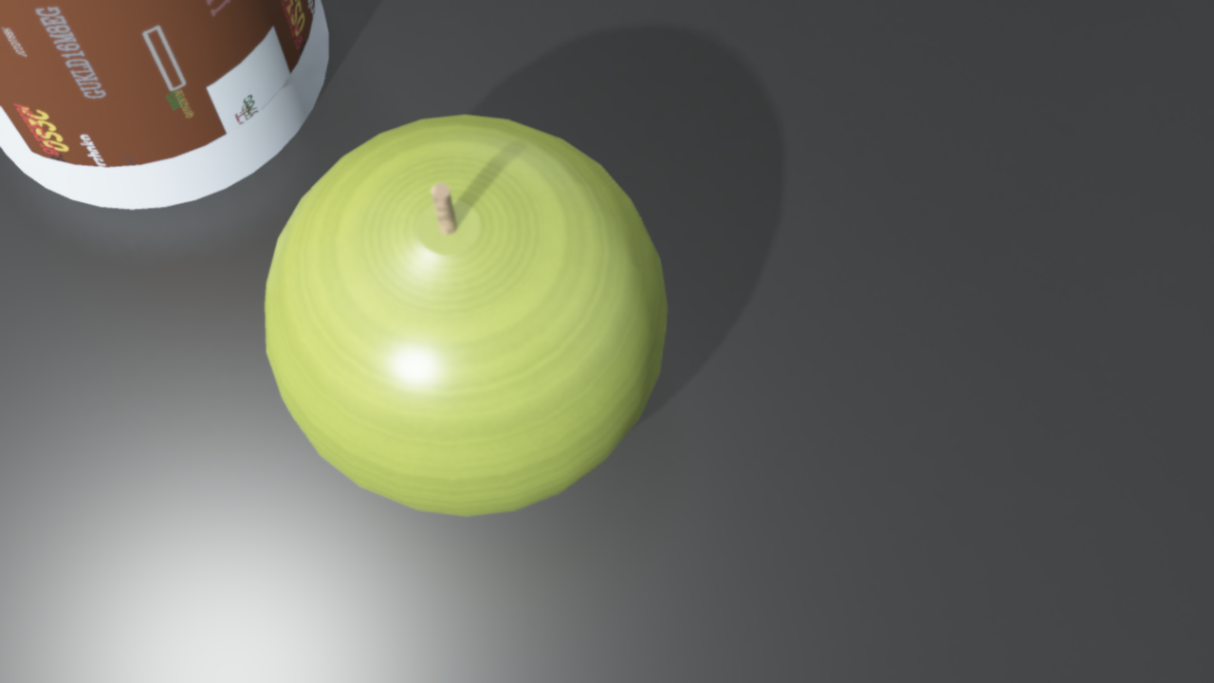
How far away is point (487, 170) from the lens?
0.724 feet

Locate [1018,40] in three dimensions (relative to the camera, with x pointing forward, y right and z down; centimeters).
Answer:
(29.7, 8.0, -5.9)

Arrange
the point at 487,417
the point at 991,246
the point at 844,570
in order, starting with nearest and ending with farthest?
the point at 487,417 → the point at 844,570 → the point at 991,246

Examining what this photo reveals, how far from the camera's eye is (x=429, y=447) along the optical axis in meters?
0.22

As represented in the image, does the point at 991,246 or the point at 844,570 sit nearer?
the point at 844,570

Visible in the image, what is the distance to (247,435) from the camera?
0.27 m

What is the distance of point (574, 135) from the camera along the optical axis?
0.950 ft

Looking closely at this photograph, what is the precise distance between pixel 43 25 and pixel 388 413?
0.08 meters

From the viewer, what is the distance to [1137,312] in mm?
273

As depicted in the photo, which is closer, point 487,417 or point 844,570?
point 487,417

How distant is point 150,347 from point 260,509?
0.124 feet

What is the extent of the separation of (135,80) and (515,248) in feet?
0.26

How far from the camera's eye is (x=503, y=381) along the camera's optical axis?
213 mm

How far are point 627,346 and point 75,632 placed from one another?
0.11 meters

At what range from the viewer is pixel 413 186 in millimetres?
219

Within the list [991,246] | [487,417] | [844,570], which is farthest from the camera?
[991,246]

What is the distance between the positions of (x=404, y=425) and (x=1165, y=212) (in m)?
0.15

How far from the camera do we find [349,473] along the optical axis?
232 mm

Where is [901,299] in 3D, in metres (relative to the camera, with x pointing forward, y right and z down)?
(0.274, 0.053, -0.008)

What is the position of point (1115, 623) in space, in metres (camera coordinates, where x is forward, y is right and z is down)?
(0.249, 0.083, 0.046)

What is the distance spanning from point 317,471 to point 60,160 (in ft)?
0.24

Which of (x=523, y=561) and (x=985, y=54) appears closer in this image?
(x=523, y=561)

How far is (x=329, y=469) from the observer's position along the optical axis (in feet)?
0.86
